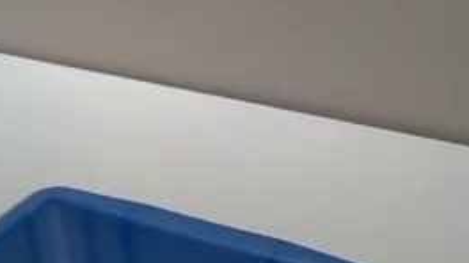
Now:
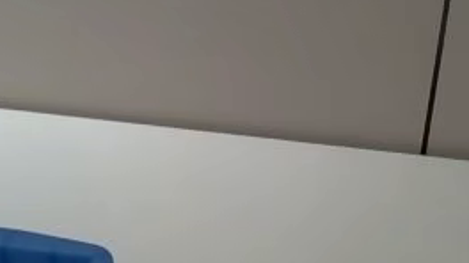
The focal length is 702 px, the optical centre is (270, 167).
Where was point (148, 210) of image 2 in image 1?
[388, 223]
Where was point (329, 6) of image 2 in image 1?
out of view
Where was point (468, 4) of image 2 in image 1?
out of view
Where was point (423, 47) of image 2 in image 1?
out of view
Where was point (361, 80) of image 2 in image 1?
out of view
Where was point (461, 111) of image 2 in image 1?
out of view
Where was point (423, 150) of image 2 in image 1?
out of view
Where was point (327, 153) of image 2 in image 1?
out of view
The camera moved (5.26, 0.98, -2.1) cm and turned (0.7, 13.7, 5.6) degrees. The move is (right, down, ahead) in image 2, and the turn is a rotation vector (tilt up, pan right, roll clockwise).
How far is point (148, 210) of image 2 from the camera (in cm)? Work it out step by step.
Same point in image 1: (388, 223)
Lens distortion: small
Without the rotation = (388, 223) rotated by (-0.7, -13.7, -5.6) degrees = (225, 227)
Parallax in x = 225 - 148 = 77 px
Pixels from centre = 225 - 270 = -45 px
Depth = (focal length * move right - pixels from centre * move ahead) / parallax = (702 * 5.26 - (-45) * (-2.1)) / 77 = (3692.52 - 94.5) / 77 = 3598.02 / 77 = 46.7 cm
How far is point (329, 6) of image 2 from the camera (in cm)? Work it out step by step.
Same point in image 1: out of view, so can't triangulate
Depth ≈ 50.5 cm
